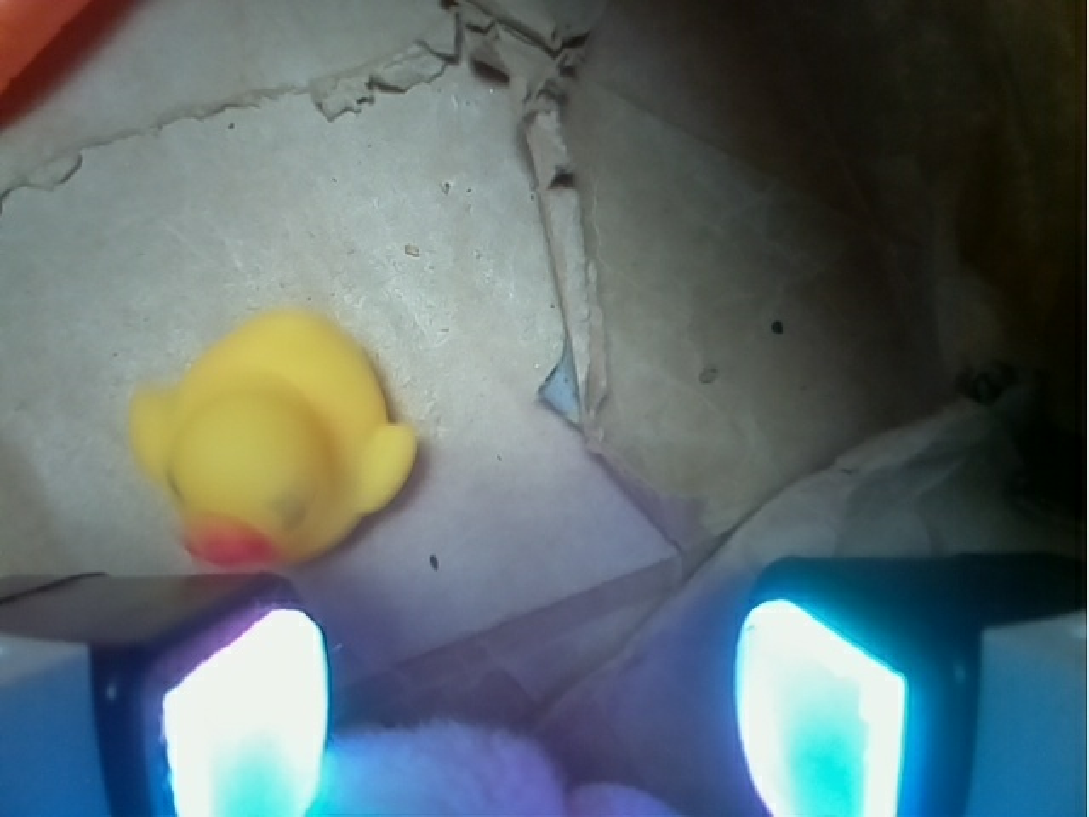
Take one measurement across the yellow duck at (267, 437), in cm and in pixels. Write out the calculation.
Real size: about 3.3 cm
Opposite edges: (211, 347), (334, 545)
Apparent size = sqrt((334 - 211)^2 + (545 - 347)^2) = 233 px
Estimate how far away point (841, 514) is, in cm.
9.0
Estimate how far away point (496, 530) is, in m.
0.088
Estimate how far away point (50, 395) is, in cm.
7.8
